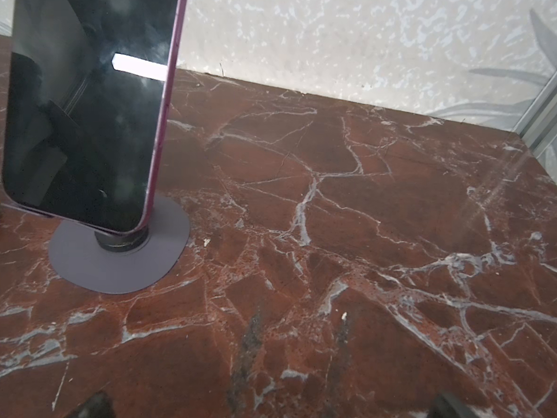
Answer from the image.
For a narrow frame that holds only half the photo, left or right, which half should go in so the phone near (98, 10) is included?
left
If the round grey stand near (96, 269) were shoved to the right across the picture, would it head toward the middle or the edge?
the middle
